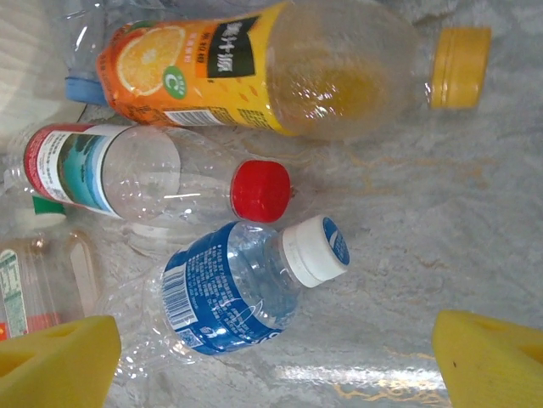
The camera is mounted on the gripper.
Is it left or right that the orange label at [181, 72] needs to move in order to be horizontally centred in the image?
Right.
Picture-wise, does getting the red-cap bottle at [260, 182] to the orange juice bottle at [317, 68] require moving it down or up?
Up.
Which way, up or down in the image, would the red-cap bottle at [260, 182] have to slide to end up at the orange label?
Up.
